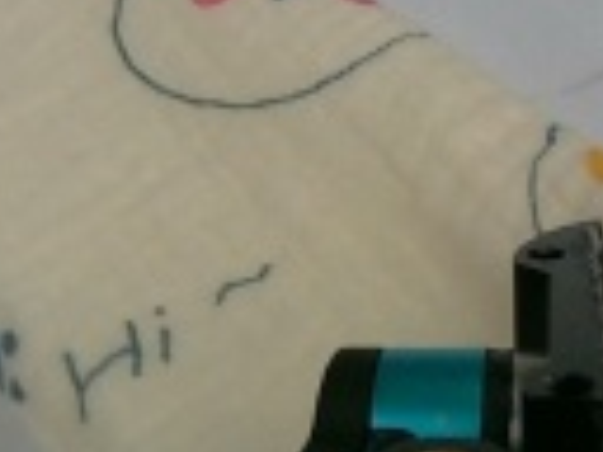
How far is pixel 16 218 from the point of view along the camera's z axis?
137 mm

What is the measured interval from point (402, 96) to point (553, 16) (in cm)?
5.3

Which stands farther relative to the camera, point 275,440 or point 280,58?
point 280,58

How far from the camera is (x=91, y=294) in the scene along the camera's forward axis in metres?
0.125

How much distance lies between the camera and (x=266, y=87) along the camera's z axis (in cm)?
13.9

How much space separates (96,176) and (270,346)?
39 millimetres

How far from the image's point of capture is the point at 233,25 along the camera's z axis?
14.9 centimetres

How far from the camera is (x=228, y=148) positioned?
0.444ft

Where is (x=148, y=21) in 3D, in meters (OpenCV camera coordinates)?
(-0.021, -0.030, 0.159)

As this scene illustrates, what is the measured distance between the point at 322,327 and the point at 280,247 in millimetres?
13

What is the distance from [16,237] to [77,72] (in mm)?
31

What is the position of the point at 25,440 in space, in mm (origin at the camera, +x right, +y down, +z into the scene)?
(-37, 30, 155)

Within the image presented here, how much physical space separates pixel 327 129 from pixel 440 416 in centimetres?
5.7

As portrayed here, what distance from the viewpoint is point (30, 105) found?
153 millimetres

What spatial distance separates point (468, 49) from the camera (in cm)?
16.7

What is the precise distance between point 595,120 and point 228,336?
0.070 meters

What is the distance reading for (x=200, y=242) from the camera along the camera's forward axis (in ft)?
0.415

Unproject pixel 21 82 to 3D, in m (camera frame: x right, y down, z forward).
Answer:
(-0.038, -0.020, 0.158)

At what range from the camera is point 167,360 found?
0.116 metres
